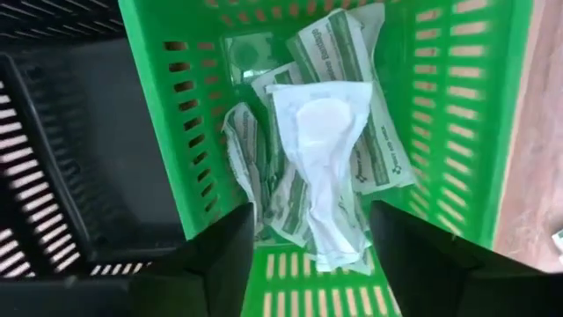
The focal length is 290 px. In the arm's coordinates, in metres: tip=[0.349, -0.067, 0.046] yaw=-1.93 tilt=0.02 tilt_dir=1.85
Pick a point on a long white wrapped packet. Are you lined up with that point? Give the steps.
Long white wrapped packet: at (323, 167)
Going straight down, the gripper lands at: (308, 200)
Offset right in the picture ≈ 0.005 m
Offset up in the picture ≈ 0.014 m
Picture right, in the arm's axes = (cos(yaw), sin(yaw)) = (cos(-1.93), sin(-1.93)) = (-0.352, -0.936)
Picture up, in the arm's axes = (-sin(yaw), cos(yaw)) = (0.936, -0.352)
Move = offset right * picture right + offset up * picture up = 0.005 * (-0.352, -0.936) + 0.014 * (0.936, -0.352) = (0.011, -0.010) m
Target = tip + move = (0.349, -0.067) + (0.011, -0.010) = (0.360, -0.077) m
Distance to move = sqrt(0.011^2 + (-0.010)^2) = 0.015 m
Lined up (within 0.02 m)? 0.015 < 0.02, so yes
